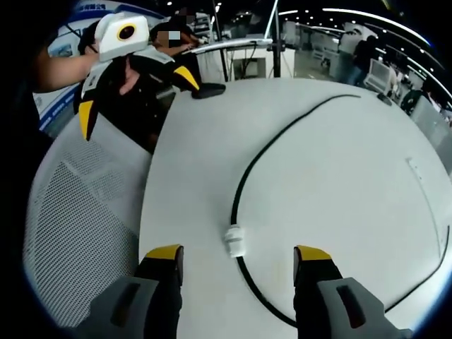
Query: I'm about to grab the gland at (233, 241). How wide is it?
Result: around 1.8 centimeters
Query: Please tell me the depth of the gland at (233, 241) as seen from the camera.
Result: around 13.7 centimeters
